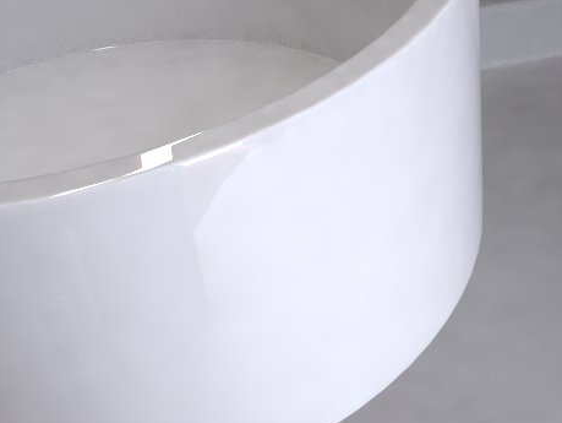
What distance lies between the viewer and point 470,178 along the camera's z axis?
530 millimetres

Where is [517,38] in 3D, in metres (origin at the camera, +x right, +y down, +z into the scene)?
(0.45, -0.33, 2.05)

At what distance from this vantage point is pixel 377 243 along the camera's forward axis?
0.46 m

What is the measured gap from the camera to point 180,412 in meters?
0.45

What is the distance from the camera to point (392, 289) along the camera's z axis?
18.9 inches

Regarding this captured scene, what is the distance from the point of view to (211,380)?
1.45 feet

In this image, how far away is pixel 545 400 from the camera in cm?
139

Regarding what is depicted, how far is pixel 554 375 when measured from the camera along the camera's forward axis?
143cm

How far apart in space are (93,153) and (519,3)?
1.48 m

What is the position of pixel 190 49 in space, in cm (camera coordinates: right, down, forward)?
(-6, -11, 77)

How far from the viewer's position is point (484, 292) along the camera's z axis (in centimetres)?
158

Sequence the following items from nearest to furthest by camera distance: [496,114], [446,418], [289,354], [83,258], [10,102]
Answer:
[83,258] → [289,354] → [10,102] → [446,418] → [496,114]

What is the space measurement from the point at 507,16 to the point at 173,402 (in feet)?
5.58

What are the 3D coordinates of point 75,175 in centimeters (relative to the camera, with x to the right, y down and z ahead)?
(-7, -1, 38)

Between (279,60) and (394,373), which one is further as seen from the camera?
(279,60)

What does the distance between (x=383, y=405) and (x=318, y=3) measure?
0.82 meters

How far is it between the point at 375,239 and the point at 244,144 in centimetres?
9

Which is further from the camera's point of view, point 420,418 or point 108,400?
point 420,418

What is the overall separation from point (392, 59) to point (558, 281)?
122cm

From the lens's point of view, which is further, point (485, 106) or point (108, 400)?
point (485, 106)

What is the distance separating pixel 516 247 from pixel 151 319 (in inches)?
51.1

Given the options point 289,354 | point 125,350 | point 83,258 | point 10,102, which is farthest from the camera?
point 10,102

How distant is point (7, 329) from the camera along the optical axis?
0.41 meters
